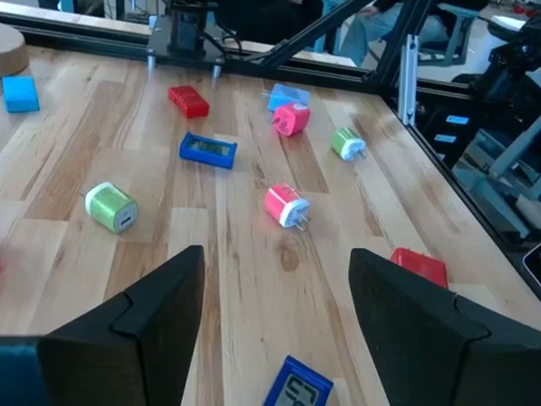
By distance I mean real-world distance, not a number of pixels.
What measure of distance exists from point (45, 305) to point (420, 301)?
0.868 ft

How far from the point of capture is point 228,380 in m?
0.242

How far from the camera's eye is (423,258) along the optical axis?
33.6 centimetres

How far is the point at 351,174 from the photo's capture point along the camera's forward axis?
0.471 metres

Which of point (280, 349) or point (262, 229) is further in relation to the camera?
point (262, 229)

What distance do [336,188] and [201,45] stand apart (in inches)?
13.60

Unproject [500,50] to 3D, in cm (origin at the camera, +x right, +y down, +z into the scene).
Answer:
(43.1, -28.7, 71.6)

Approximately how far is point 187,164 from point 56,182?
13.6cm

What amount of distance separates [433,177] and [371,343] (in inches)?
18.33

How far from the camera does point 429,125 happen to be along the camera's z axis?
2.481ft

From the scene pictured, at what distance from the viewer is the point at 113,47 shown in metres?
0.574

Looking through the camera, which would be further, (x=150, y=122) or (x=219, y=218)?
(x=150, y=122)

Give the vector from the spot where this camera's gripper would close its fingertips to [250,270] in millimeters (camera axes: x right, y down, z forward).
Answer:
(-20, 38, 208)

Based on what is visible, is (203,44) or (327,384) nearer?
(327,384)

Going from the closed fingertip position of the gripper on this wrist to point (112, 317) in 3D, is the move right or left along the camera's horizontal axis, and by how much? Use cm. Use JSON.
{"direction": "left", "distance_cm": 3.0}

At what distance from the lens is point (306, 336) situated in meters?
0.281

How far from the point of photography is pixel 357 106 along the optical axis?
2.100ft

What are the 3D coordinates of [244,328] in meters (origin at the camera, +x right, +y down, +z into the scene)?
(-0.020, 0.095, 0.274)

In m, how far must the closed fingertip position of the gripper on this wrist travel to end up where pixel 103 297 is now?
0.207

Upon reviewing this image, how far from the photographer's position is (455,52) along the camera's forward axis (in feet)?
9.202

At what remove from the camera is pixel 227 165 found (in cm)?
41.5

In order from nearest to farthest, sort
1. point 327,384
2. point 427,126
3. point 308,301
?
point 327,384 < point 308,301 < point 427,126

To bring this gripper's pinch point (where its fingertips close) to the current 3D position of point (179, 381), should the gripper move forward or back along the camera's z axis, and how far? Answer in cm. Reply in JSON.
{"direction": "back", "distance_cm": 2.9}

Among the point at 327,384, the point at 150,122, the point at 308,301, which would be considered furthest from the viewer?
the point at 150,122

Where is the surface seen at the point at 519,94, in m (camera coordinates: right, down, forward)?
(0.479, -0.211, 0.739)

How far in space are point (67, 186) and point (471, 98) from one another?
73.9cm
